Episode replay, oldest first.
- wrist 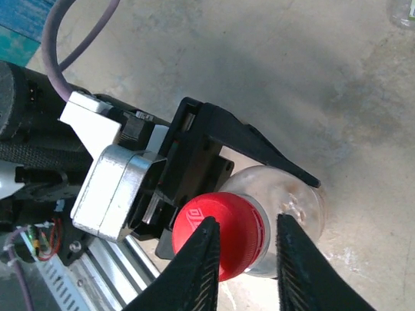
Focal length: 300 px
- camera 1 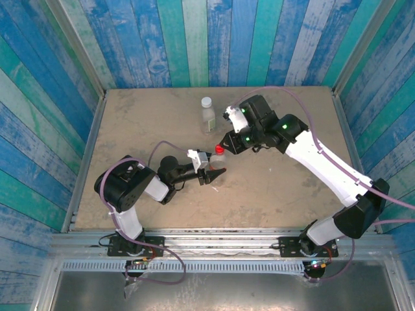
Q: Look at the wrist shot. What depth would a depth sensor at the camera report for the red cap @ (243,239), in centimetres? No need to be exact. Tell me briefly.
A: The red cap @ (243,239) lies at roughly 10 cm from the camera.
